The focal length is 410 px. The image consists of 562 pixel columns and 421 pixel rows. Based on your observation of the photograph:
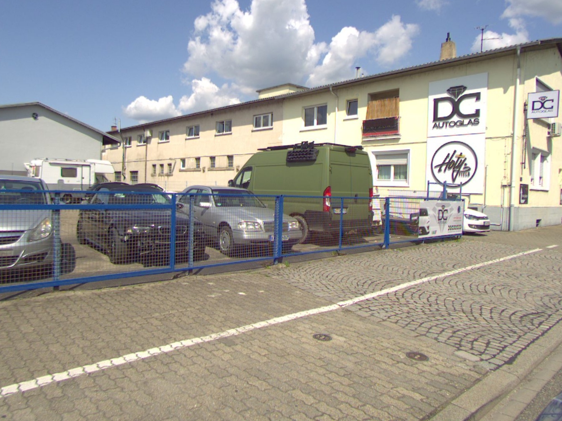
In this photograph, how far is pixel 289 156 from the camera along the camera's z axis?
11.1m

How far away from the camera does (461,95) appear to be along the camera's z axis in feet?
63.1

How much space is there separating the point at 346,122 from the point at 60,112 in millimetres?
22149

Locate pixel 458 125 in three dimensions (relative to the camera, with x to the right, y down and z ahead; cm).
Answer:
(787, -366, 1935)

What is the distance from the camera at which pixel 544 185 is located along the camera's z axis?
2041 centimetres

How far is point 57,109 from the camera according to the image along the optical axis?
30057mm

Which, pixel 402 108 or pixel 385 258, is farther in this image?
pixel 402 108

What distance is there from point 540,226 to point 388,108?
27.7 ft

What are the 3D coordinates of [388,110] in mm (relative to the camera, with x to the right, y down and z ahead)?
(5357, -4886, 21394)

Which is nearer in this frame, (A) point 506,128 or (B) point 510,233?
(B) point 510,233

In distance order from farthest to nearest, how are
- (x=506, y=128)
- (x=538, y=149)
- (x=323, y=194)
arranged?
(x=538, y=149)
(x=506, y=128)
(x=323, y=194)

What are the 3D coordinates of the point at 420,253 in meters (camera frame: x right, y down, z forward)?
(3.20, 0.96, 10.05)

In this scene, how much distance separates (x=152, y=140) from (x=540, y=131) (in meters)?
30.4

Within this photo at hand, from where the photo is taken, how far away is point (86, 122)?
3193 centimetres

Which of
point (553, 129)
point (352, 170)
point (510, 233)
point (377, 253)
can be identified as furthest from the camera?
point (553, 129)

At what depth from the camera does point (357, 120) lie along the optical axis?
2291cm

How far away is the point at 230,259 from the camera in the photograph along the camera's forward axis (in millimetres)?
8024

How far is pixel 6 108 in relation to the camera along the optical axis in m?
27.9

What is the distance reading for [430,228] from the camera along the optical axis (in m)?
12.3

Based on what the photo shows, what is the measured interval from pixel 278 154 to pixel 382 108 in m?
11.8

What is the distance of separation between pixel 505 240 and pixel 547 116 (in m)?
8.72

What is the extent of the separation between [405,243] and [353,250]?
2.43m

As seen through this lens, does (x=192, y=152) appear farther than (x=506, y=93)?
Yes
